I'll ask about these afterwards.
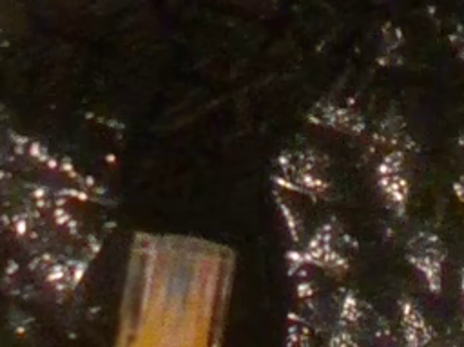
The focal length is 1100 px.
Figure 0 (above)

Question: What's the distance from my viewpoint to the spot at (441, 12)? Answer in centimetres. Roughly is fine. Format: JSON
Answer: {"answer_cm": 13}

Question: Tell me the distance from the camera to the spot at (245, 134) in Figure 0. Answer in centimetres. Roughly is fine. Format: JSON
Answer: {"answer_cm": 13}

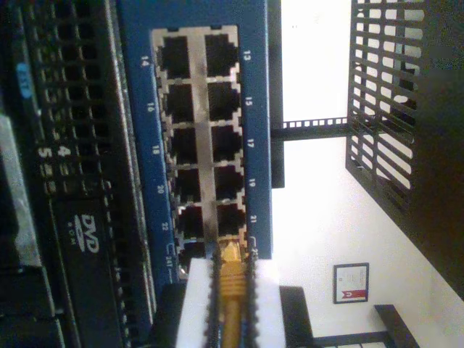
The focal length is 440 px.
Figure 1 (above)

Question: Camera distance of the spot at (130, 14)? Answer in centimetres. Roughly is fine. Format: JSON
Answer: {"answer_cm": 13}

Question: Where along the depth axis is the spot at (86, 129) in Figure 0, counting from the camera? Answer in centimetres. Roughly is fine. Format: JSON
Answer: {"answer_cm": 13}

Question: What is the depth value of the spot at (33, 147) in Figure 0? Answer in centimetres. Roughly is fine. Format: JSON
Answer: {"answer_cm": 13}

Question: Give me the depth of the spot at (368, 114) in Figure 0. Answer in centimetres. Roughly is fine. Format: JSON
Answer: {"answer_cm": 14}

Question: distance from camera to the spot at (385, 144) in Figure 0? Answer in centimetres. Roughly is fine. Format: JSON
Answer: {"answer_cm": 14}

